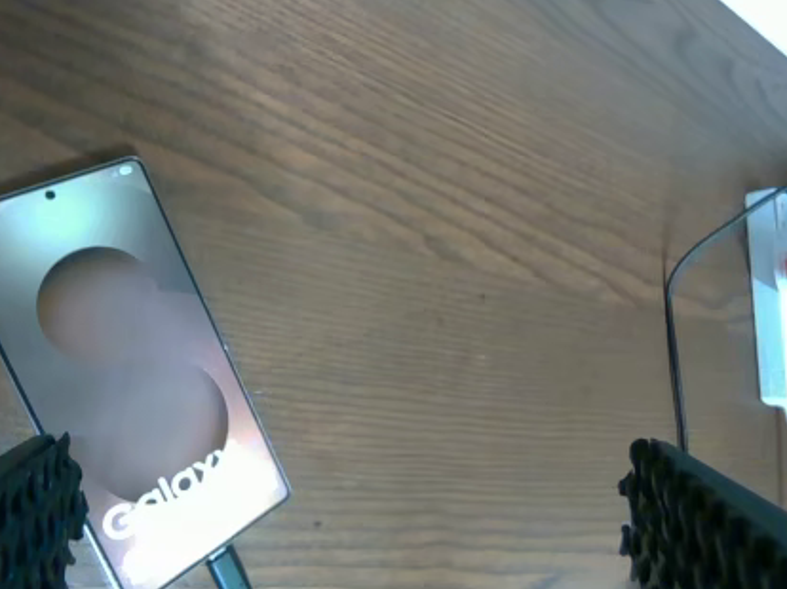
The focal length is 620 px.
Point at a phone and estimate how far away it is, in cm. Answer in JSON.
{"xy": [65, 251], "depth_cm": 23.7}
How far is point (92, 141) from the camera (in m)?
0.257
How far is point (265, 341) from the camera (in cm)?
28.9
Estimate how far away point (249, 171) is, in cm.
29.7
